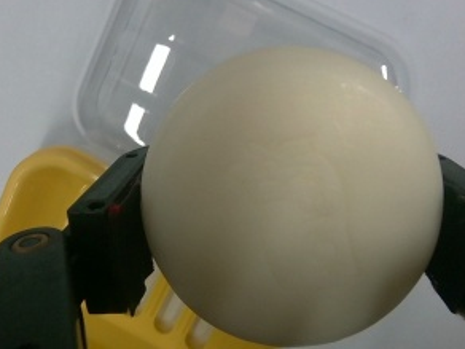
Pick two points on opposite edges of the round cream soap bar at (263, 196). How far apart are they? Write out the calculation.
Real size ≈ 6.6 cm
Edges: (142, 196), (441, 196)
Apparent size = 441 - 142 = 299 px
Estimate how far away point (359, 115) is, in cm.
6.8
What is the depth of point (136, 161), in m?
0.089
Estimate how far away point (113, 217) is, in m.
0.070
